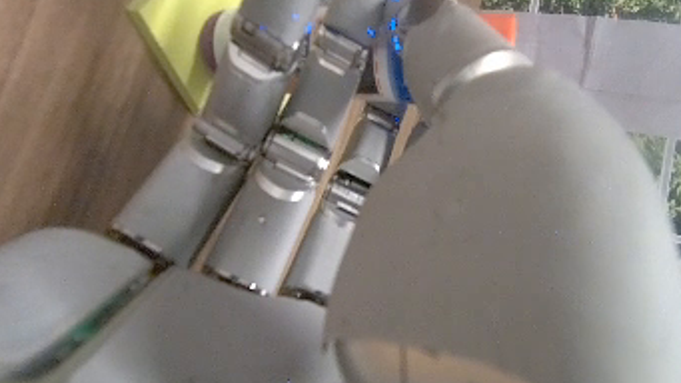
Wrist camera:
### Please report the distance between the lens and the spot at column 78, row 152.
5.4 in

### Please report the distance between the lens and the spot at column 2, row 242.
4.9 in

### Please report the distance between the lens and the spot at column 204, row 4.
6.2 in

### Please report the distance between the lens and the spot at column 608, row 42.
22.1 in

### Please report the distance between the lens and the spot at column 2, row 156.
4.7 in

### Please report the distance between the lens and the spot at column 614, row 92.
21.5 in

